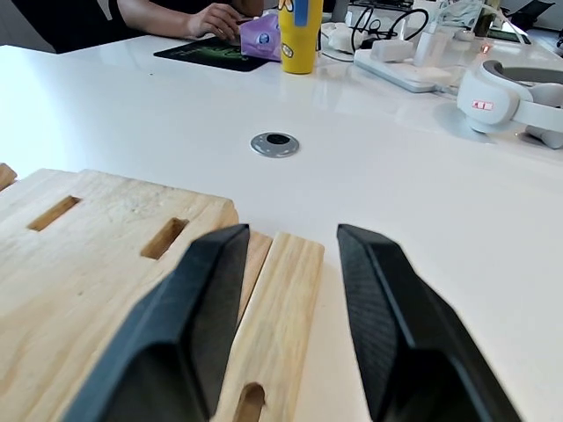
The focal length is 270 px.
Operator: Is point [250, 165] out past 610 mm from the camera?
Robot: no
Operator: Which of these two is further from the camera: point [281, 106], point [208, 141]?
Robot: point [281, 106]
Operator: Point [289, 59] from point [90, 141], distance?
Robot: about 398 mm
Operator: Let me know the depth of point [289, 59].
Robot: about 531 mm
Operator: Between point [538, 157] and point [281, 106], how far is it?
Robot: about 342 mm
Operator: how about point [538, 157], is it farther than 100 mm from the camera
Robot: yes
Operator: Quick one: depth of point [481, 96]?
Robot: about 336 mm
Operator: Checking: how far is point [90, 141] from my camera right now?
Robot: about 304 mm
